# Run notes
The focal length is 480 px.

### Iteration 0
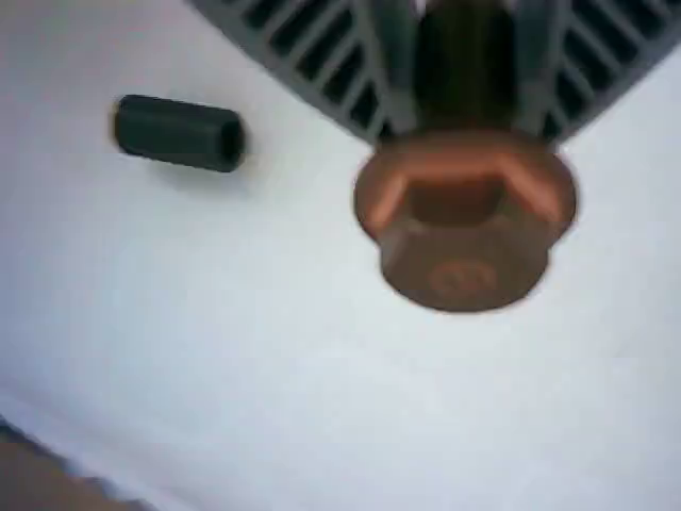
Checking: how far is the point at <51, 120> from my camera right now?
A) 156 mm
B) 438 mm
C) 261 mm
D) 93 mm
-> C) 261 mm
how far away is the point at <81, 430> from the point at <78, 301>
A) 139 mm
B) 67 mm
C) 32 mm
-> B) 67 mm

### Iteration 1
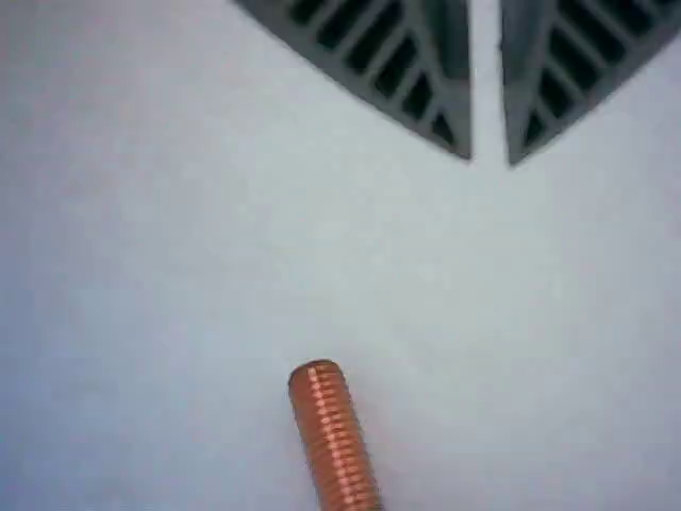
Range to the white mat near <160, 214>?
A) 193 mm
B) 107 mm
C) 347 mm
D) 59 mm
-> A) 193 mm
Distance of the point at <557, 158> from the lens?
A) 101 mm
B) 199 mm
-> B) 199 mm
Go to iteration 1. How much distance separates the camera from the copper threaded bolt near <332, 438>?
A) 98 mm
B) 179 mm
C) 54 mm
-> B) 179 mm
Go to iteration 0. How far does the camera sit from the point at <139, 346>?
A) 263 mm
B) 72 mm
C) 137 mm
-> A) 263 mm
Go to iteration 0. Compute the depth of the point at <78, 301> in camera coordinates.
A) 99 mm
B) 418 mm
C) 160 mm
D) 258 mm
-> D) 258 mm
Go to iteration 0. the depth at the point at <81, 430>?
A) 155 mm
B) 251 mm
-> B) 251 mm
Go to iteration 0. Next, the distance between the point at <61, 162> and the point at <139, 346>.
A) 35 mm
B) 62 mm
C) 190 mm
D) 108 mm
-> D) 108 mm
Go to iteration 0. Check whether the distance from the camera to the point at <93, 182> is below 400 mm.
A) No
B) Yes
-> B) Yes
